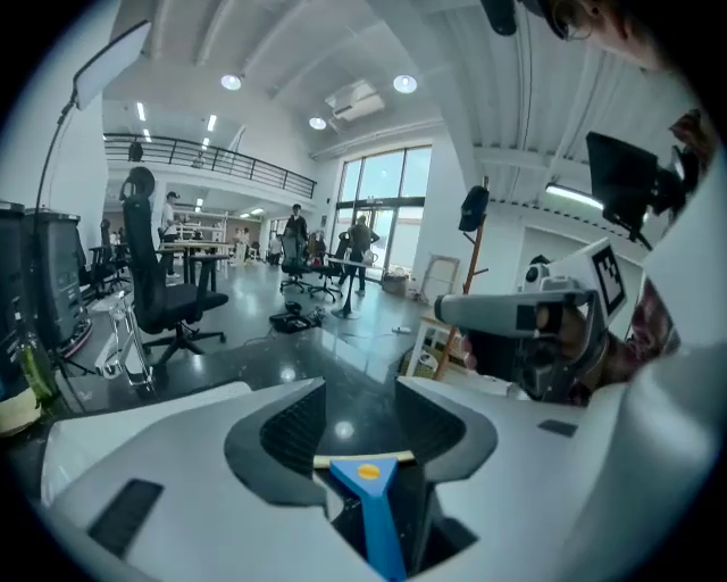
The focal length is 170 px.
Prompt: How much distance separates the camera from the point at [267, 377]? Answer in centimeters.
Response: Maybe 33.0cm.

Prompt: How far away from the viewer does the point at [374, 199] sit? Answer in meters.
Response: About 5.214m from the camera.

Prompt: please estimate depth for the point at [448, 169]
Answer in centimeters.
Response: Around 354.6cm.

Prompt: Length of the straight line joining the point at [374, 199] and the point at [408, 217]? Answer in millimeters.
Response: Estimated: 1364mm.

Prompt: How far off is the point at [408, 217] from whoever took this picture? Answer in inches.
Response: Looks like 187.1in.

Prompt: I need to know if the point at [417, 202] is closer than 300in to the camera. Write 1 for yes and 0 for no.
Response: 1

